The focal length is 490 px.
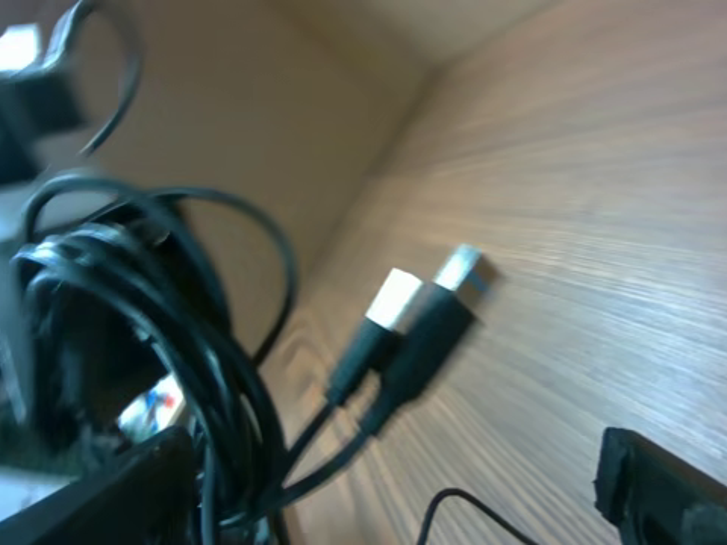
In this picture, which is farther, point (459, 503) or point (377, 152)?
point (377, 152)

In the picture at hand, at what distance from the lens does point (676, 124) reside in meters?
0.345

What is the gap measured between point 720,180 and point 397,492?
331 millimetres

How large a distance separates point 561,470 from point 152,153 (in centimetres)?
83.4

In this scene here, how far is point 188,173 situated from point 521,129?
0.606m

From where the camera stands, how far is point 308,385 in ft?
2.276

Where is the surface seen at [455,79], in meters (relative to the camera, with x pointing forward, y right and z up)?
(0.842, 0.161, 0.336)

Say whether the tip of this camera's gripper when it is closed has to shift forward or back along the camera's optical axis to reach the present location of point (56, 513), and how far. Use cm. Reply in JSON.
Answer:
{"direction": "back", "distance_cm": 3.1}

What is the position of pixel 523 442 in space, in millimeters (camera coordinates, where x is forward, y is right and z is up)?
(320, 107, -114)

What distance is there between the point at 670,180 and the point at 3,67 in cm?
36.4

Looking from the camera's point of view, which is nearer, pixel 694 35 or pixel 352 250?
pixel 694 35

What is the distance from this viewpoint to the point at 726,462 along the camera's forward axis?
8.37 inches

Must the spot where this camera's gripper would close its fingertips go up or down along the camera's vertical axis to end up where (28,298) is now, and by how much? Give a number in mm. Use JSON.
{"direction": "up", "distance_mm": 27}

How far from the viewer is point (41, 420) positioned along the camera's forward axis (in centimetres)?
14.1

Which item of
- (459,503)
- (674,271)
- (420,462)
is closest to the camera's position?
(674,271)

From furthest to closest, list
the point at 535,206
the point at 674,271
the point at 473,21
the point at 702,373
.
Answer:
the point at 473,21
the point at 535,206
the point at 674,271
the point at 702,373

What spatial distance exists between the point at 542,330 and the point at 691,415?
0.421ft

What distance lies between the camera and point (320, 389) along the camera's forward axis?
64.8cm

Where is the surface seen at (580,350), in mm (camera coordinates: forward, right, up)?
(318, 146, -52)

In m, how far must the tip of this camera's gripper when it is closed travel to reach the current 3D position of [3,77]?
0.170

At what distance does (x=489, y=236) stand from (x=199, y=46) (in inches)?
26.82

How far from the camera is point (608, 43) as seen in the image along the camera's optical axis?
1.580 feet

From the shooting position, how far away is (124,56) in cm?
86.0

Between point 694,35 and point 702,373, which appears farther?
point 694,35

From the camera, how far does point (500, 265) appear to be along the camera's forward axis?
0.447 metres

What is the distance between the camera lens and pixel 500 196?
20.11 inches

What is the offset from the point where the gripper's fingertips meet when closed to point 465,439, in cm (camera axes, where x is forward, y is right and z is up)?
(27.3, 7.0, -9.3)
